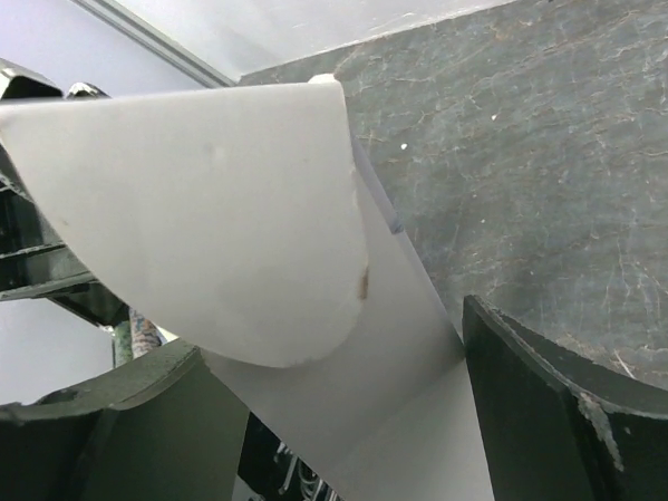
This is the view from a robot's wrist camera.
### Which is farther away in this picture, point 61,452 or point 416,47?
point 416,47

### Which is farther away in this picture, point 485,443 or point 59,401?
point 485,443

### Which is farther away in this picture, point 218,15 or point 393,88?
point 218,15

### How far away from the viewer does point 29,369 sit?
approximately 31 inches

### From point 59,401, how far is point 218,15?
approximately 28 inches

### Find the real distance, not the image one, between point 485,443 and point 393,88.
approximately 18 inches

